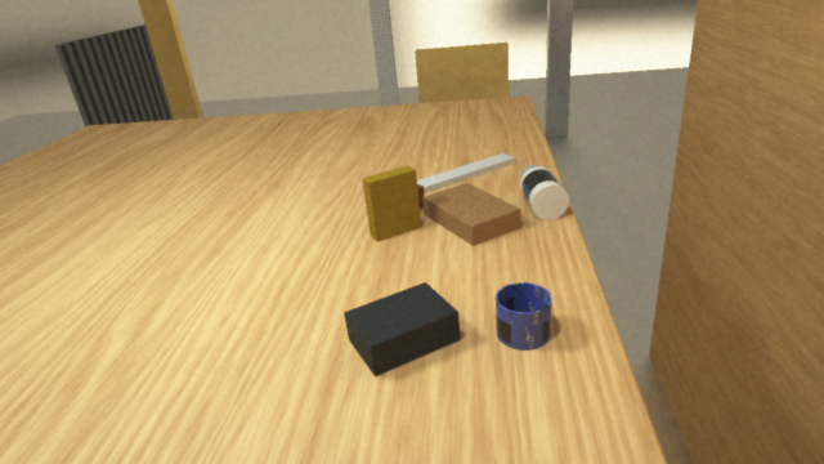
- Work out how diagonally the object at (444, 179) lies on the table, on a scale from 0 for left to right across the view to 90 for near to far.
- 32 deg
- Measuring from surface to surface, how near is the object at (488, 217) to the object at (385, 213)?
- 2.1 centimetres
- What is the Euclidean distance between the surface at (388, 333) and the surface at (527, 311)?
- 13.1 centimetres
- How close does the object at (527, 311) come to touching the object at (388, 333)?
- 3.2 centimetres
